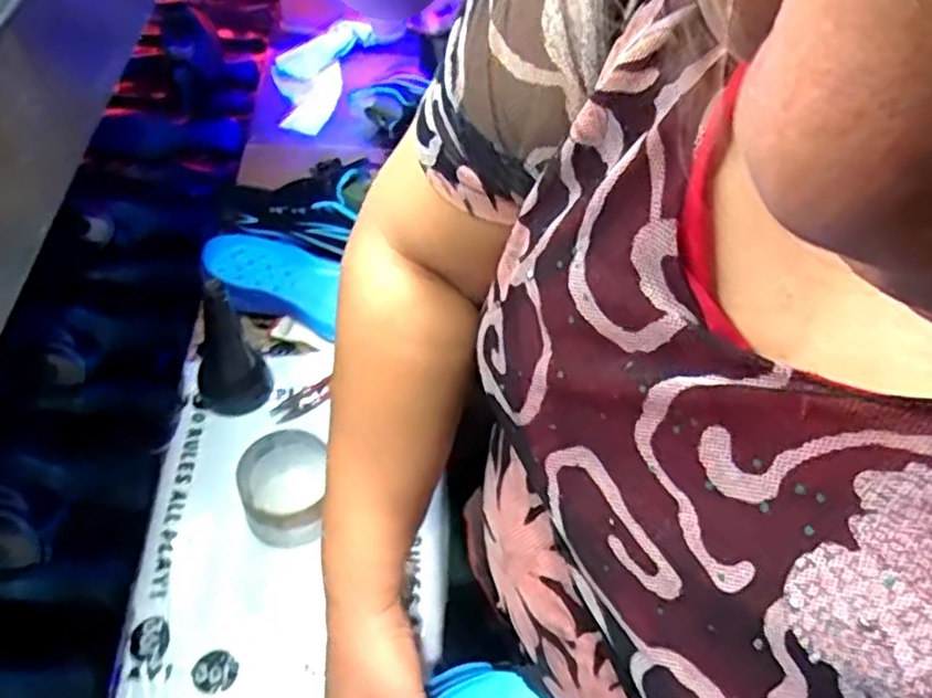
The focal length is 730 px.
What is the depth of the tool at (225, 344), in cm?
69.2
